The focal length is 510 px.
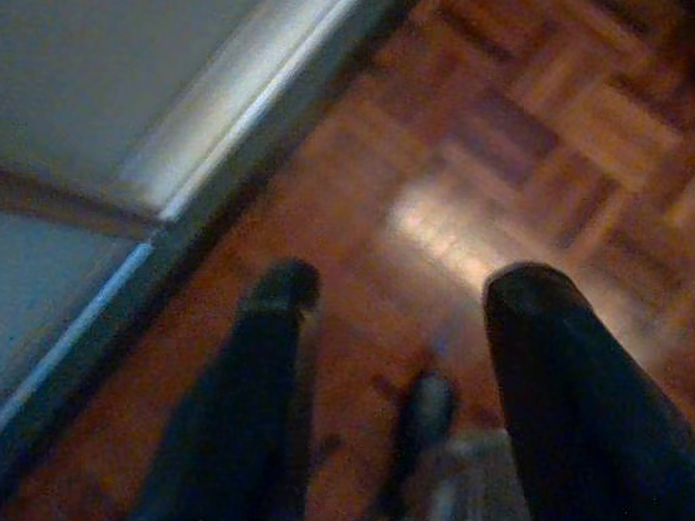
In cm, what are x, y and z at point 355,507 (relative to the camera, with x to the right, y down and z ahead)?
(1.0, 30.1, 60.7)

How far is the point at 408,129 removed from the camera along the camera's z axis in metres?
0.65

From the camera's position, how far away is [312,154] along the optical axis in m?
0.64

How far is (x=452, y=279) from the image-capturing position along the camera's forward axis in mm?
633

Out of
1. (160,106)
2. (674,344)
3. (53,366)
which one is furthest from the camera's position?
(674,344)

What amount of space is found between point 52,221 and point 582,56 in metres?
0.65

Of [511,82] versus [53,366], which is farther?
[511,82]

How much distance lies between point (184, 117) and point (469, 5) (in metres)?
0.42

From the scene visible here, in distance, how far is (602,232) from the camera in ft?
2.07

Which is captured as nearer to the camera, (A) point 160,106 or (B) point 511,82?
(A) point 160,106

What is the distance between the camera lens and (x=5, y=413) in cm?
53.2

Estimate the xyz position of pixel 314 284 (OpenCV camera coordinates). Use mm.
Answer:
(-6, 4, 92)

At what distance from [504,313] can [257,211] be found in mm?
568

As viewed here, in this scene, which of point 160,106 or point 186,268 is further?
point 186,268

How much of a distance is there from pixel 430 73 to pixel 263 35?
24.3 cm

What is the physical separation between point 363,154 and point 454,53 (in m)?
0.19

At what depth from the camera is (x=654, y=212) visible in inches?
24.99

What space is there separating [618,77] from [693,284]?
29.2cm

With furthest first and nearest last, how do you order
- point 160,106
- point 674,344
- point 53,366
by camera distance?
point 674,344 → point 53,366 → point 160,106

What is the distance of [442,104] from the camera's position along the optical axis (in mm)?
652

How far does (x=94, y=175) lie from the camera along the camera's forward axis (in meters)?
0.43

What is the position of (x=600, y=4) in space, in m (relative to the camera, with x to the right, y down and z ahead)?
(0.348, -0.354, 0.668)

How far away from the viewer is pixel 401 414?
618 millimetres
